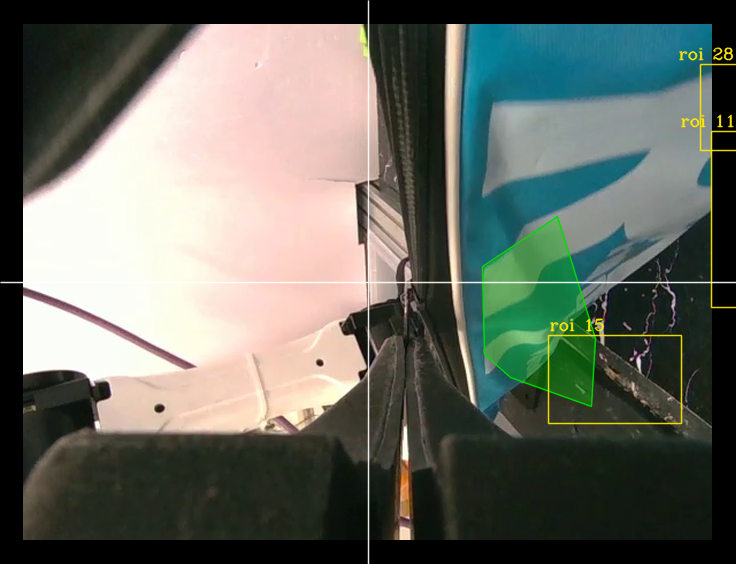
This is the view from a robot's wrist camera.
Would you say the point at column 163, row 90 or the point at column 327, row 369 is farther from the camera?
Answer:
point at column 163, row 90
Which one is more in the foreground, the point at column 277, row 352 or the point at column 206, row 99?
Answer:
point at column 277, row 352
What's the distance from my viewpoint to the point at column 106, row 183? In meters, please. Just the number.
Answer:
0.595
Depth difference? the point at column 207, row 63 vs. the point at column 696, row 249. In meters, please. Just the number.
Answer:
0.313
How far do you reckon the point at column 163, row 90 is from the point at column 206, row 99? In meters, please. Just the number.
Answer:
0.045
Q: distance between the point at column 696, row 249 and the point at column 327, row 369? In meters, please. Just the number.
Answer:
0.281
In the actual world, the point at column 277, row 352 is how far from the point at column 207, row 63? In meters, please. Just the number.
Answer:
0.359
